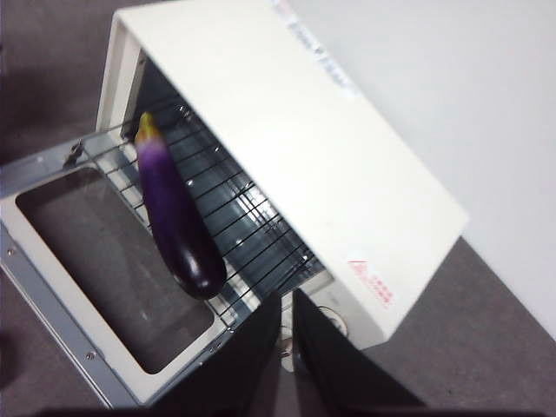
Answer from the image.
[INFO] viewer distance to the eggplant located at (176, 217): 35.7 centimetres.
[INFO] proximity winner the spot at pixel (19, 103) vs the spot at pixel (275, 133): The spot at pixel (275, 133).
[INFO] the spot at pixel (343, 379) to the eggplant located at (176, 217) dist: 30.6 centimetres.
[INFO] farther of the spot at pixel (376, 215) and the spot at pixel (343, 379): The spot at pixel (376, 215).
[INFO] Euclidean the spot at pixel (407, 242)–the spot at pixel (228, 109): 20.5 centimetres.
